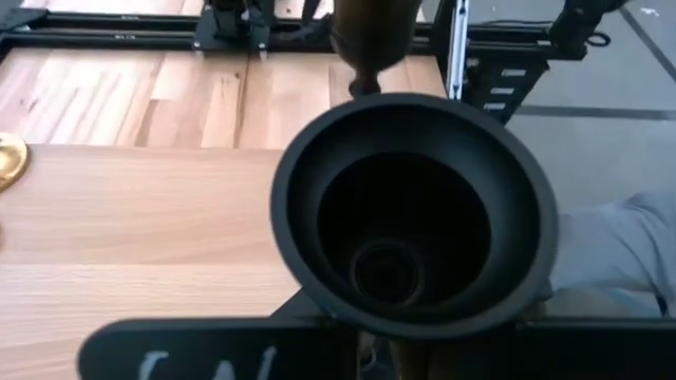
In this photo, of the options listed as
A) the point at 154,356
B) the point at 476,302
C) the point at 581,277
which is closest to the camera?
the point at 154,356

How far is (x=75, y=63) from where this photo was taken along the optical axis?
55.2 cm

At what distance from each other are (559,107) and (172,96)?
5.801ft

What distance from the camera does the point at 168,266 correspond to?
0.803 feet

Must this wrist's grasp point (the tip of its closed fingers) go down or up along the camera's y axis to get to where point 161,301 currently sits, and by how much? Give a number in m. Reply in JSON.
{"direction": "down", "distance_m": 0.055}

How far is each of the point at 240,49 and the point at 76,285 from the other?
0.462 meters

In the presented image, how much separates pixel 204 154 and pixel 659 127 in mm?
2140

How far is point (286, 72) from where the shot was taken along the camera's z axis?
569mm

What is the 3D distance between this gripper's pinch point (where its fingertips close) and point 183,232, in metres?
0.198

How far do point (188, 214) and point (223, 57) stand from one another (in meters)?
0.408

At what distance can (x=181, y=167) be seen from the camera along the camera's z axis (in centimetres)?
28.8

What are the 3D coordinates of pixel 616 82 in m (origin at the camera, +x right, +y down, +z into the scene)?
(1.448, -0.579, 1.776)

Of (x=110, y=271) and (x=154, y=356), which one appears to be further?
(x=110, y=271)

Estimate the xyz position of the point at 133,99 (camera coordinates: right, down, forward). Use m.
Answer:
(-0.317, -0.143, 0.519)

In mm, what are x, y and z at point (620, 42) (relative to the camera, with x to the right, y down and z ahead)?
(1620, -871, 1959)

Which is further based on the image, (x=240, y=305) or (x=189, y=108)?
(x=189, y=108)

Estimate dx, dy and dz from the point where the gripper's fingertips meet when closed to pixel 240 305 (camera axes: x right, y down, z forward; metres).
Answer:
(-0.079, 0.058, 0.124)

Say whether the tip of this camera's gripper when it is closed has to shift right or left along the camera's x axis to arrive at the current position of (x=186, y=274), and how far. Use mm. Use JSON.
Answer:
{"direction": "left", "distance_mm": 120}

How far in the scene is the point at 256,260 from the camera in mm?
251

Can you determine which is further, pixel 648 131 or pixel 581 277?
pixel 648 131

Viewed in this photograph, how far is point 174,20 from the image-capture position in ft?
1.956

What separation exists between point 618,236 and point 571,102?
1.300 m

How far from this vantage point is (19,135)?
1.553 feet

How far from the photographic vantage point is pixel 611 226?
2.221 feet

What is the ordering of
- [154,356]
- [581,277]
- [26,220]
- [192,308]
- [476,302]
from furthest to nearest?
[581,277] > [26,220] > [192,308] > [476,302] > [154,356]

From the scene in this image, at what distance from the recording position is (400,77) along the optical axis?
22.65 inches

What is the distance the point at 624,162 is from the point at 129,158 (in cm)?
188.5
